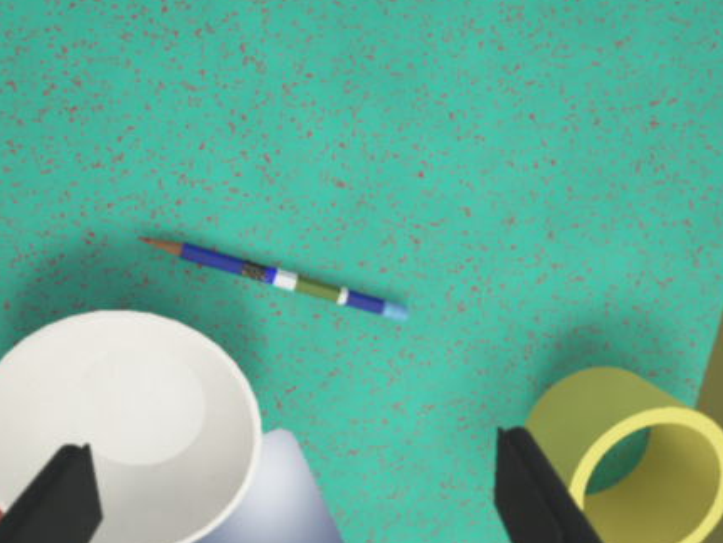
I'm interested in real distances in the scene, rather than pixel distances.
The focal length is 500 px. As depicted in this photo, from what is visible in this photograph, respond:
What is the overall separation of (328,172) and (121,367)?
0.458 feet

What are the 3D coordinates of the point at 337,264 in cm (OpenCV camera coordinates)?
(-1.3, -0.4, 25.5)

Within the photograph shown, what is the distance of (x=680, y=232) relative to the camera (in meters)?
0.287

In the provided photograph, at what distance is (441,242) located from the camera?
26.3cm

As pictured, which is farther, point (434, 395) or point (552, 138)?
point (434, 395)

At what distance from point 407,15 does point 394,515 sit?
0.880 ft

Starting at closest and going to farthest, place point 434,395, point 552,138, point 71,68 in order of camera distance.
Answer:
point 71,68
point 552,138
point 434,395

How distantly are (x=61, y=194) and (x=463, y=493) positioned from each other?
269 mm

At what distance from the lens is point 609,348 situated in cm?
29.6

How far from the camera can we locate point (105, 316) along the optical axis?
0.205m

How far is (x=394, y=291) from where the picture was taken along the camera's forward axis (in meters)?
0.264

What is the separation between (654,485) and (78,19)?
0.386 metres

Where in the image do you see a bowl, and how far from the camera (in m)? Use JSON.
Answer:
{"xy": [133, 421], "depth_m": 0.250}

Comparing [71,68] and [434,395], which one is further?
[434,395]

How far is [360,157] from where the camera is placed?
245 mm

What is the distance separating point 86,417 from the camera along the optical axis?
0.245 metres

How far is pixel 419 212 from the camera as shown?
0.257m

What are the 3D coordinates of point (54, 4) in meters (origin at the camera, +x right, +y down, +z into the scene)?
(-0.132, -0.115, 0.206)

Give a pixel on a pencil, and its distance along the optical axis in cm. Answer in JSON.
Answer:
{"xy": [281, 278], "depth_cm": 24.3}
